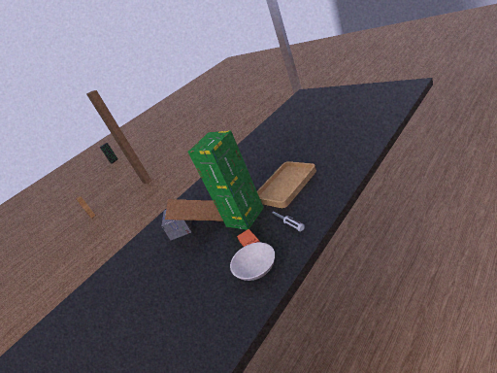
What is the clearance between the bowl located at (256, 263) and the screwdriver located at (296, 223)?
~79 mm
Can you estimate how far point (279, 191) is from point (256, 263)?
~249 mm
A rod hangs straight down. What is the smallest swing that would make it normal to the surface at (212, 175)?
~90 deg
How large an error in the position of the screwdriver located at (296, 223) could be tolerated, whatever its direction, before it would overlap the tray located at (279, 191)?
~26 mm
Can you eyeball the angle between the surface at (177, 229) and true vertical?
~0 deg
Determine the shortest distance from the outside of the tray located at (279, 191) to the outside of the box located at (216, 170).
~12 mm
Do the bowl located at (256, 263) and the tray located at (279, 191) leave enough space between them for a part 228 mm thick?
no
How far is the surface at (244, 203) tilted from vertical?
~0 deg
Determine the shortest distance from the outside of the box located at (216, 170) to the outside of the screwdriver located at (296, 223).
~43 mm
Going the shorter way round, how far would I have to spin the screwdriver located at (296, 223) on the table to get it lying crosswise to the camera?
~54 deg
